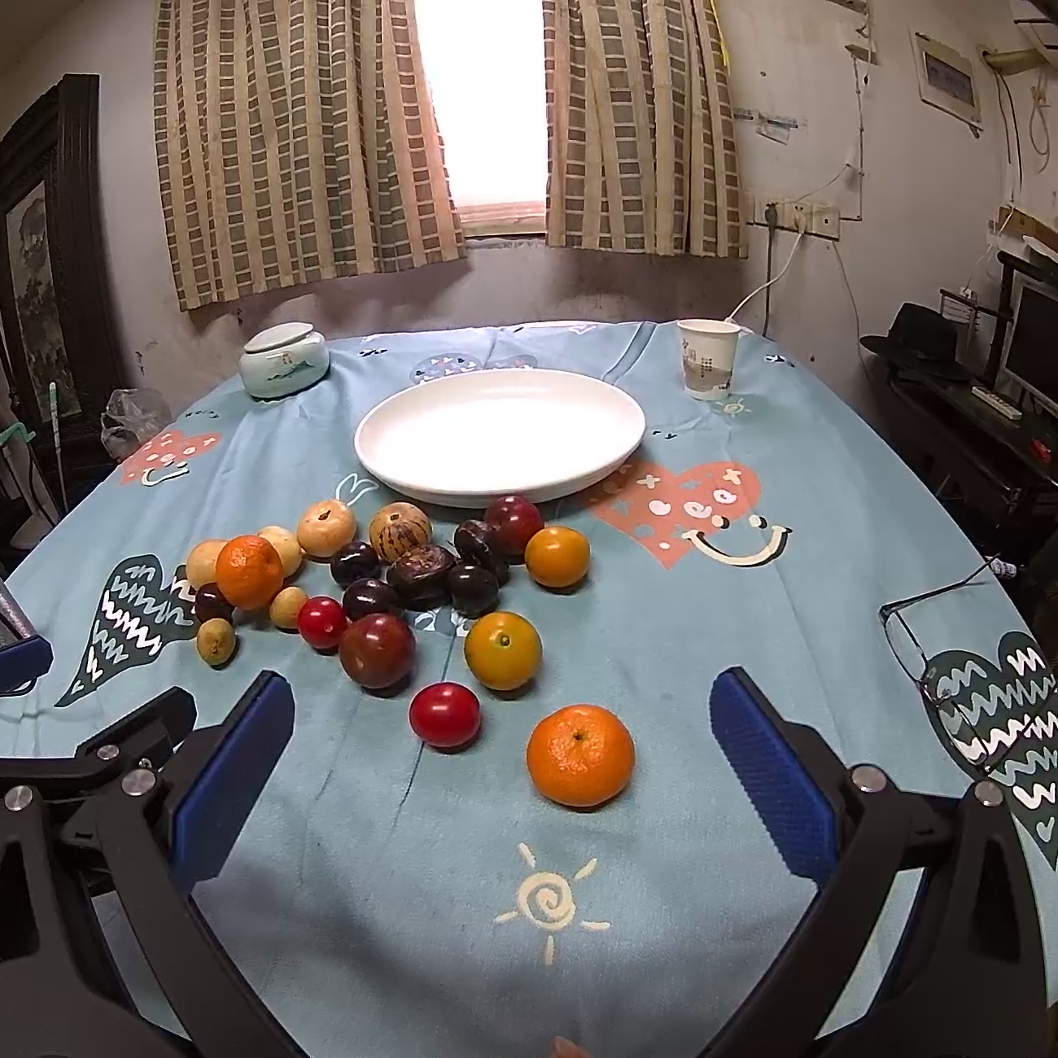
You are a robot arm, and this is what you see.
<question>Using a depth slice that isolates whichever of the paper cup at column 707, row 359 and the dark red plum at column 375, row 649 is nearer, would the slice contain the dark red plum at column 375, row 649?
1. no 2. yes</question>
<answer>2.</answer>
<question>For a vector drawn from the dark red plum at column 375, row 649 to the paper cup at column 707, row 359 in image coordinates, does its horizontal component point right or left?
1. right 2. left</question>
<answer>1.</answer>
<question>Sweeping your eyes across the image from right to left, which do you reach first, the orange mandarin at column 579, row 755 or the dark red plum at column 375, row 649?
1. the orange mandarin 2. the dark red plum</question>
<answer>1.</answer>
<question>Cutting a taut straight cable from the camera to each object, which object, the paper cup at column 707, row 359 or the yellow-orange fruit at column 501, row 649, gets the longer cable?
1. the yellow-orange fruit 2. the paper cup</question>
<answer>2.</answer>
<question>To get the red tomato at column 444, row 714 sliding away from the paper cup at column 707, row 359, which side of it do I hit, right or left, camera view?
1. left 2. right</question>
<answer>2.</answer>
